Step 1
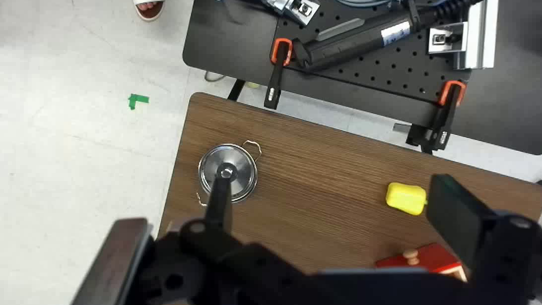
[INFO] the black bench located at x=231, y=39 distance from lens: 0.612m
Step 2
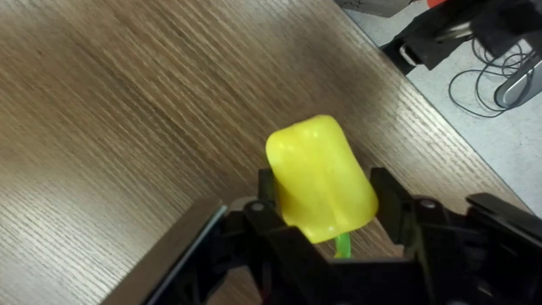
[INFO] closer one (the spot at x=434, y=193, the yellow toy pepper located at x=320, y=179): the yellow toy pepper located at x=320, y=179
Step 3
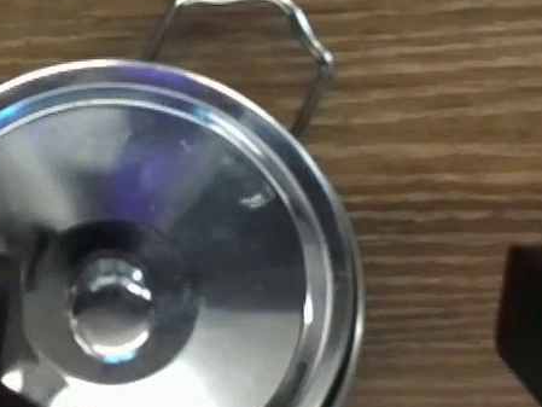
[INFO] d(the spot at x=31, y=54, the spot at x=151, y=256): 0.057m
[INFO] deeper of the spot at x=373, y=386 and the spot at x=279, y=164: the spot at x=373, y=386
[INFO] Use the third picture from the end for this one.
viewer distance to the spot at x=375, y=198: 0.634m
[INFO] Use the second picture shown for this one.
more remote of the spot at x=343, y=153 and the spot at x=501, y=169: the spot at x=501, y=169
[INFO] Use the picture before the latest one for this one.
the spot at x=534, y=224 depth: 0.103m
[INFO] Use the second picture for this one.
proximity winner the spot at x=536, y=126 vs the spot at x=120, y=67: the spot at x=120, y=67
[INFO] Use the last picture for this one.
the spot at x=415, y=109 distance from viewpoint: 0.215m
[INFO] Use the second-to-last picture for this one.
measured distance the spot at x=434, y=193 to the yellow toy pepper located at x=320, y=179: 0.079m
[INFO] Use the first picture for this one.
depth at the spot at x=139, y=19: 1.364m
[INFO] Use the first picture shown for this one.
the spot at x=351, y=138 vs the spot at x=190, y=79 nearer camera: the spot at x=351, y=138
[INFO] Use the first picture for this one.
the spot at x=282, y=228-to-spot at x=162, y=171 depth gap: 0.787m
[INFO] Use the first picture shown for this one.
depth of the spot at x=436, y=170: 0.619m
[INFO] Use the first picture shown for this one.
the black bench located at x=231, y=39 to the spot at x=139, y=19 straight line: 0.917m
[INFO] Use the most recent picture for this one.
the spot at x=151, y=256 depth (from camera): 0.181m
